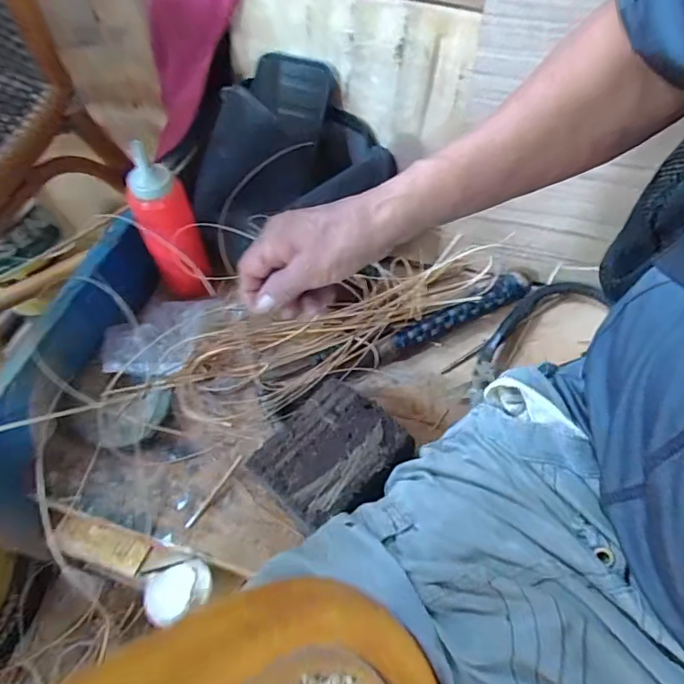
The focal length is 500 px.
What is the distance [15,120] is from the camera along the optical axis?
0.53 metres

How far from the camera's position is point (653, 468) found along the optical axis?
23.3 cm

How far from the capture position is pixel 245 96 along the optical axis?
0.49 metres

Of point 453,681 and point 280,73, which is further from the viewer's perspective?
point 280,73

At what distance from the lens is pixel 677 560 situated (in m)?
0.22

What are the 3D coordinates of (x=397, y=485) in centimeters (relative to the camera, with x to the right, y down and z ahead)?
(3.9, 10.3, 35.7)

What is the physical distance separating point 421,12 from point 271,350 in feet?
1.15

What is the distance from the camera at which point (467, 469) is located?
0.33 meters

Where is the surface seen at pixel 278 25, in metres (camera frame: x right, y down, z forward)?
(-0.064, -0.322, 0.507)

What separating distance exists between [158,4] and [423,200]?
1.194 feet

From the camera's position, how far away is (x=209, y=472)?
0.44 m

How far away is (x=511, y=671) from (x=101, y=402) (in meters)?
0.37

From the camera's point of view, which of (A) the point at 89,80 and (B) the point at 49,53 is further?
(A) the point at 89,80

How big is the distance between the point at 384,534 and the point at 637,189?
0.39m

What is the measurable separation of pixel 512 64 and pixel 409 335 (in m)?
0.26

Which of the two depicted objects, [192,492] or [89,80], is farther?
[89,80]

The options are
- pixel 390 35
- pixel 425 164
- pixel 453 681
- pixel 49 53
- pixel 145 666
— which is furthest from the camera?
pixel 49 53

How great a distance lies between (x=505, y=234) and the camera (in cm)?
53.4

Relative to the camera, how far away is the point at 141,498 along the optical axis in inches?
17.05

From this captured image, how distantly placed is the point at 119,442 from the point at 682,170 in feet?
1.61

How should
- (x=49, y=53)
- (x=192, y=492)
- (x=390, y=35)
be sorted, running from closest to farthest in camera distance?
1. (x=192, y=492)
2. (x=390, y=35)
3. (x=49, y=53)

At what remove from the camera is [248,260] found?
1.209ft

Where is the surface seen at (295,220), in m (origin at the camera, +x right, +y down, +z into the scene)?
(-0.032, -0.084, 0.346)
